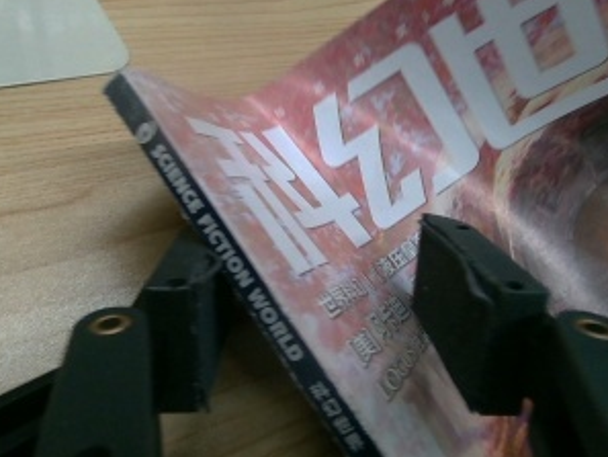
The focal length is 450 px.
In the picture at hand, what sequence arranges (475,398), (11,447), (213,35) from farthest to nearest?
(213,35)
(475,398)
(11,447)

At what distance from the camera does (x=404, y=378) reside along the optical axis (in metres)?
0.082

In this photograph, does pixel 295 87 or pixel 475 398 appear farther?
pixel 295 87

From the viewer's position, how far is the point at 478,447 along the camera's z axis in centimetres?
8.4

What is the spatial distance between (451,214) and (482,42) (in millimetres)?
49

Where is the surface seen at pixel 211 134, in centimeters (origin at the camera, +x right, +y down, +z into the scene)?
(-2.1, -2.2, 10.1)

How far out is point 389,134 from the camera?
5.07 inches

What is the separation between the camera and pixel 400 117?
0.127 metres

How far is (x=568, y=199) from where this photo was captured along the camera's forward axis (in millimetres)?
121

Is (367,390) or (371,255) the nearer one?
(367,390)

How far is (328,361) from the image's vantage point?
0.250 ft

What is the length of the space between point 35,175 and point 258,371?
0.240 ft

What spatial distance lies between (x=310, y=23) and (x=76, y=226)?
0.137 metres

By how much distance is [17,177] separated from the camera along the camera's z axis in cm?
10.5

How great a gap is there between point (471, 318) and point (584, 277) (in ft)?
0.208

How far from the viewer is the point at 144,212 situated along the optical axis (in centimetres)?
11.3

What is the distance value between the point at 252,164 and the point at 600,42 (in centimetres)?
9.4

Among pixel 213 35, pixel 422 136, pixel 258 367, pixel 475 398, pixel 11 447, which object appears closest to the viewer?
pixel 11 447

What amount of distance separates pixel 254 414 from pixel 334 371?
3.0 centimetres

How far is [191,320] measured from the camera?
0.064m

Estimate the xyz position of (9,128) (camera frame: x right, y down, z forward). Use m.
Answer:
(-0.077, -0.026, 0.112)

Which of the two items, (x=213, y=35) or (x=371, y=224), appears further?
(x=213, y=35)

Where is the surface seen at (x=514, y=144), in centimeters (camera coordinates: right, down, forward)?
(5.6, -2.3, 12.2)
